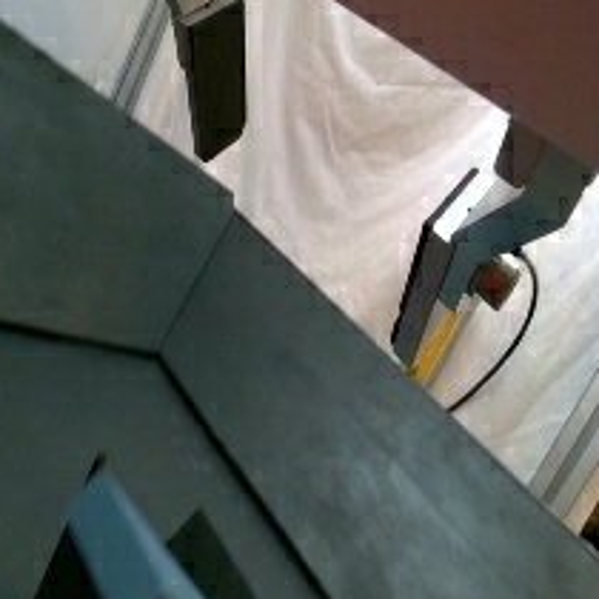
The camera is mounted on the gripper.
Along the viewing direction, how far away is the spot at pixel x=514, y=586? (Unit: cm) About 38.5 centimeters.
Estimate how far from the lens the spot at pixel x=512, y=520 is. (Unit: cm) About 41.7 centimeters.
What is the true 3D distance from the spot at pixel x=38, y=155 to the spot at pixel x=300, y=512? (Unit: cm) About 34.8 centimeters.
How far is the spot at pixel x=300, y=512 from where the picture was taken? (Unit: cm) About 41.0 centimeters.
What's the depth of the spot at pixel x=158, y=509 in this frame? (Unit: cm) About 32.9 centimeters.
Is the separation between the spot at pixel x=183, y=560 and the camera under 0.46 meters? Yes.
